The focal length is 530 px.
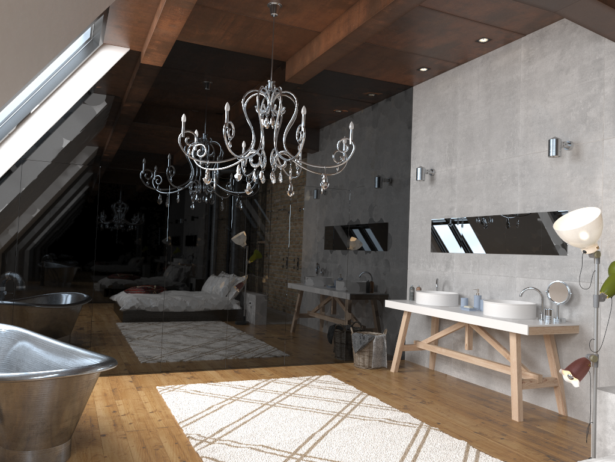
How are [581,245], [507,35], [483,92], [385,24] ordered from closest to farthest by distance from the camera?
[581,245] < [385,24] < [507,35] < [483,92]

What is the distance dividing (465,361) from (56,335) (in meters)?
4.01

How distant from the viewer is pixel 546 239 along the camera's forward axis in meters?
4.65

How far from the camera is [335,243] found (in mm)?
6131

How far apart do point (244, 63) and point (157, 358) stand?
3.20m

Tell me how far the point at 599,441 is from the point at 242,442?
219 cm

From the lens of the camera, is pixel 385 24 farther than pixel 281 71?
No

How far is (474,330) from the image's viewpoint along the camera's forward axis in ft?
17.8

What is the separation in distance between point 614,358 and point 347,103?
12.4 ft

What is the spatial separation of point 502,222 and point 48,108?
439 cm

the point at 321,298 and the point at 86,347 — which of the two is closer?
the point at 86,347

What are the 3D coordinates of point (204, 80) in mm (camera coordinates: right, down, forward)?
(-1071, -1565, 5539)

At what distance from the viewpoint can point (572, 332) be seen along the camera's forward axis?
4.28 m

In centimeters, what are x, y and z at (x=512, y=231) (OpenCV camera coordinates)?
(193, 1, 500)

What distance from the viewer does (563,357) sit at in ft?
14.5

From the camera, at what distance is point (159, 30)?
4469mm

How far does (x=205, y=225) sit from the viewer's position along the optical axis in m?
5.51

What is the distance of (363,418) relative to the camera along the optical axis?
13.3 ft

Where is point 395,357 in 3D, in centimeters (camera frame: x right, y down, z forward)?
(95, 137, 576)

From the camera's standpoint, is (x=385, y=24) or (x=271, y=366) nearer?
(x=385, y=24)

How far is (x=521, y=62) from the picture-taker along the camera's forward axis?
16.5 feet

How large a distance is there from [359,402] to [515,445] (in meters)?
1.32

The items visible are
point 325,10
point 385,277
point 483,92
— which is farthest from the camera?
point 385,277
